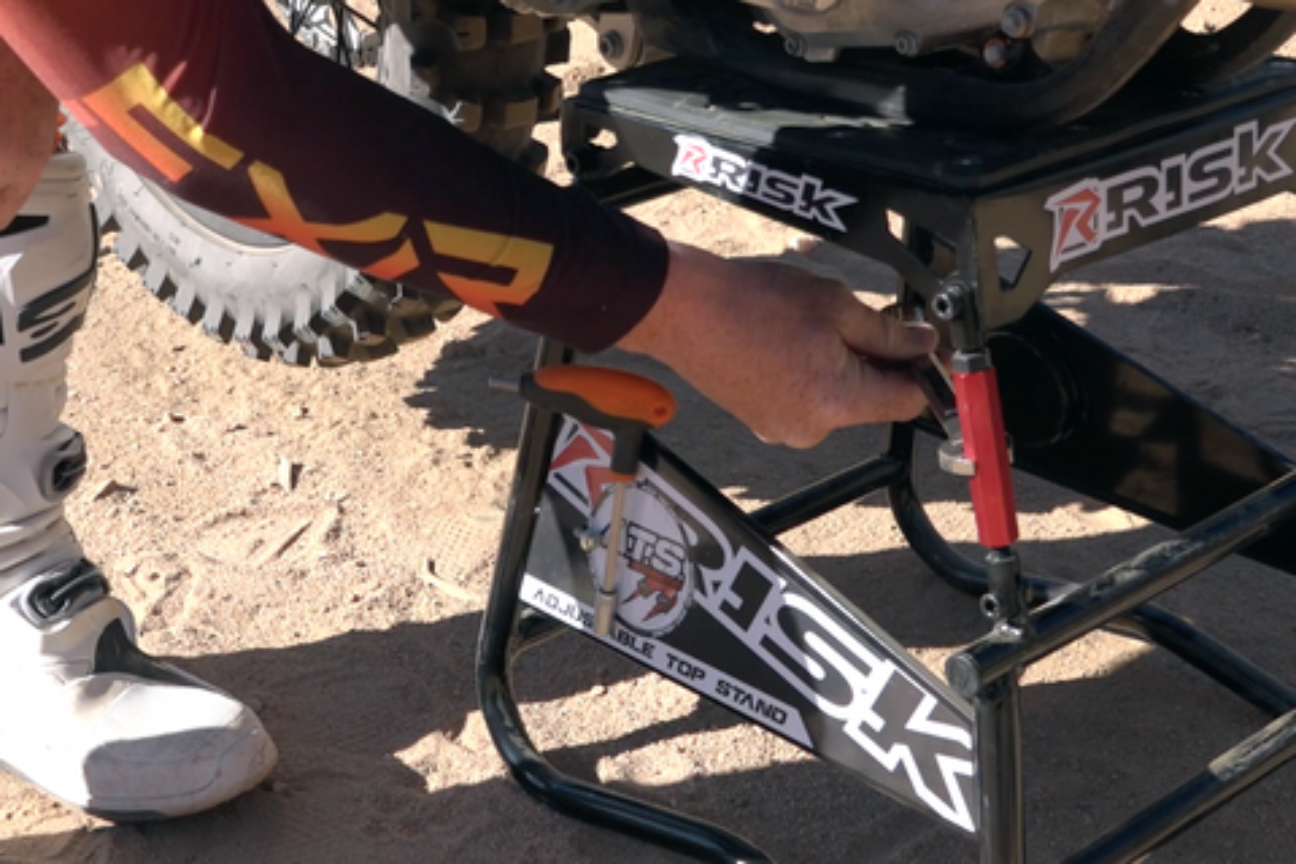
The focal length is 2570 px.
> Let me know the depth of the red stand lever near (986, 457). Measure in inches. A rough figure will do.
about 57 in
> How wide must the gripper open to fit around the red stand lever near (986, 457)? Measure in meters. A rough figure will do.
about 0.02 m
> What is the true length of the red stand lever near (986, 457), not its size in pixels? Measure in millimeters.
about 100 mm
